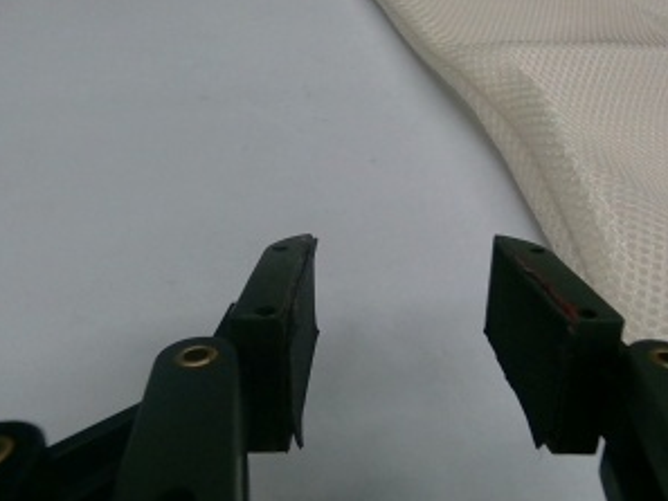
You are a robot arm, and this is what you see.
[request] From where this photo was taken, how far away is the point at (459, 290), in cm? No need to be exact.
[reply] 17 cm.
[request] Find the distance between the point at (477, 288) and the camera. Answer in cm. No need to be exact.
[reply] 17 cm.
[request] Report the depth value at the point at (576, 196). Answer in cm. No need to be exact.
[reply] 17 cm.
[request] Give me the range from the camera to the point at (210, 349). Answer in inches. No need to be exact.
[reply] 3 in.
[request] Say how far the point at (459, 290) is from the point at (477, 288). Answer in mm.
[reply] 7 mm.
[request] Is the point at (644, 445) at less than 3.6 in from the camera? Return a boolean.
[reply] True
